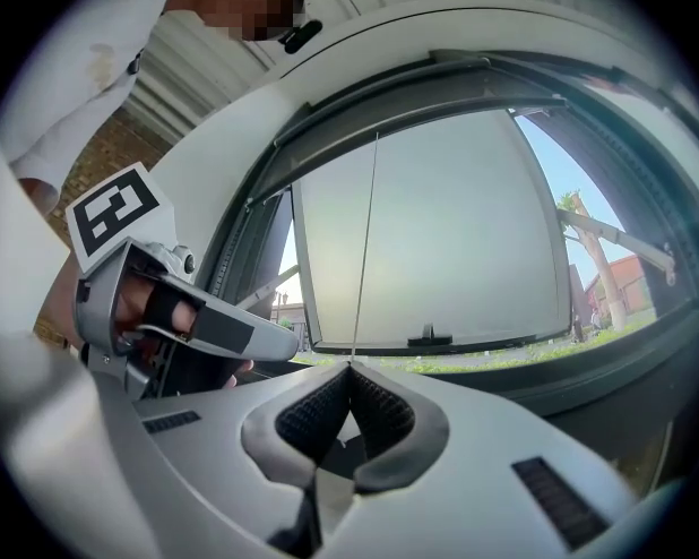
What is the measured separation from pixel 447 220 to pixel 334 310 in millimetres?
444

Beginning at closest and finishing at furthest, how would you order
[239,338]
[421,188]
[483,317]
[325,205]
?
[239,338] < [483,317] < [421,188] < [325,205]

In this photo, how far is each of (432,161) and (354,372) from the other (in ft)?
1.89

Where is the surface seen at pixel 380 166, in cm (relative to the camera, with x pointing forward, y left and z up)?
(48.8, -10.0, 36.5)

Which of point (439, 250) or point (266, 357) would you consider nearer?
point (266, 357)

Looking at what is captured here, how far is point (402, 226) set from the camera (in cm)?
46.8

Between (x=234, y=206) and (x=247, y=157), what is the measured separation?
258 mm

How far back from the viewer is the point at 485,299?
36.9 cm

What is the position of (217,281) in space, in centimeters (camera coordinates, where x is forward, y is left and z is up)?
(33.7, 30.2, -0.5)

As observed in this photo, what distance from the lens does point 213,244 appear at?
373mm

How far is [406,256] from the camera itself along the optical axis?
0.47m

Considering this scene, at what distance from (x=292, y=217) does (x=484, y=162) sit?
656 millimetres

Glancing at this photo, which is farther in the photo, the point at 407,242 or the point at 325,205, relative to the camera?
the point at 325,205

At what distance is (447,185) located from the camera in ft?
1.33

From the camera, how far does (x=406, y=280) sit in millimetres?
465

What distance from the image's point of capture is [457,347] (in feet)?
1.24

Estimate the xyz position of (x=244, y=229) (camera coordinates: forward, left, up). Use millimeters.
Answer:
(415, 286, 136)

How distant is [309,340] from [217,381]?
0.50 m

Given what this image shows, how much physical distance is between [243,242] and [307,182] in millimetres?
372

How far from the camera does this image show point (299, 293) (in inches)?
23.07

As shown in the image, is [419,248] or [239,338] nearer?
[239,338]

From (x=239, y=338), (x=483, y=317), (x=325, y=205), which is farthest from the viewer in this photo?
(x=325, y=205)

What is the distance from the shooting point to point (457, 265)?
0.40 meters
